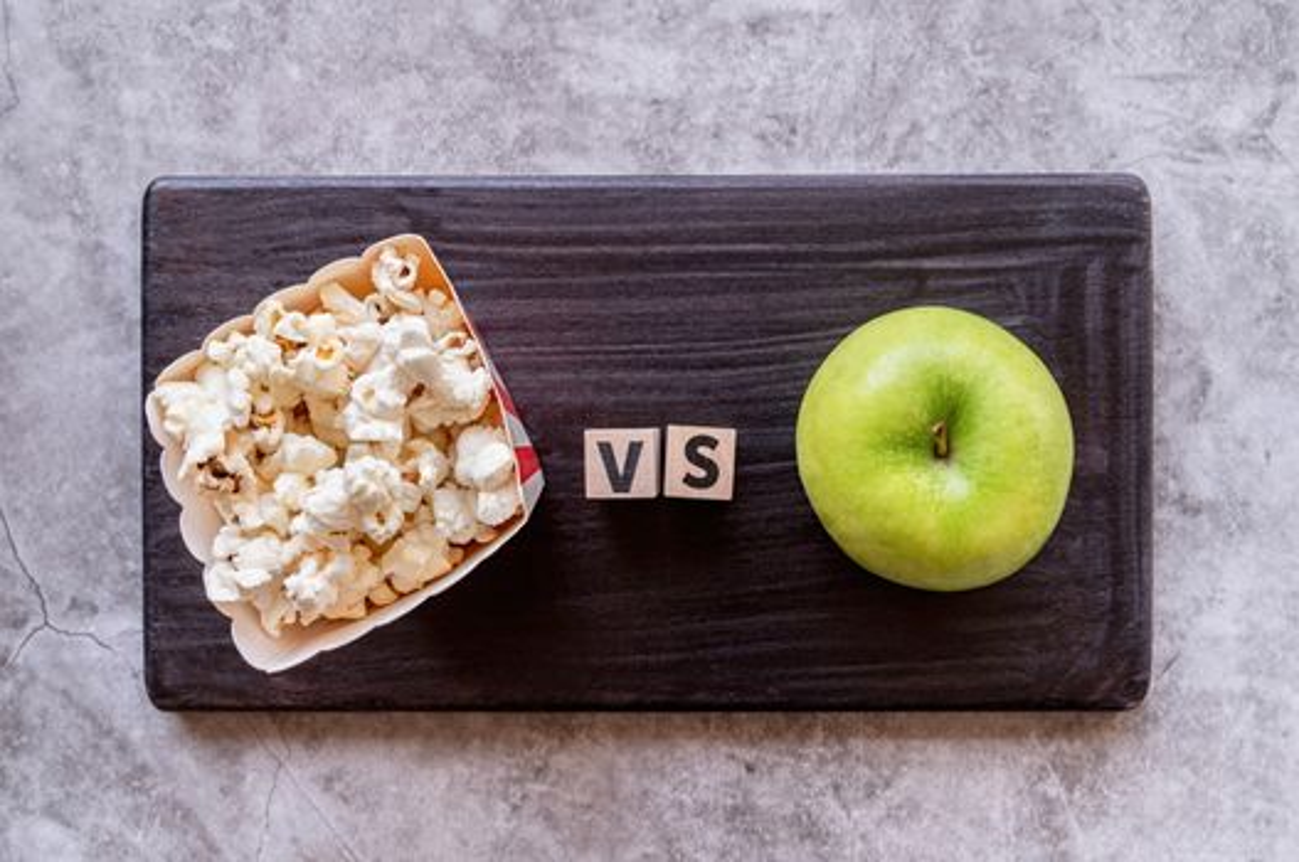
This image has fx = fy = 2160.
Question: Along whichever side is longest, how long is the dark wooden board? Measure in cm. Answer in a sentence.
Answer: In real life, the dark wooden board is about 30.3 centimeters long.

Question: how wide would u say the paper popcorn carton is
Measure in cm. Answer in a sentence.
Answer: Side to side, the width of the paper popcorn carton is about 10.7 centimeters.

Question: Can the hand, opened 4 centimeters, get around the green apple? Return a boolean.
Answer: False

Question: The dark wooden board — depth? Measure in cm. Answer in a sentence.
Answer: The range from the camera to the dark wooden board is 65.4 centimeters.

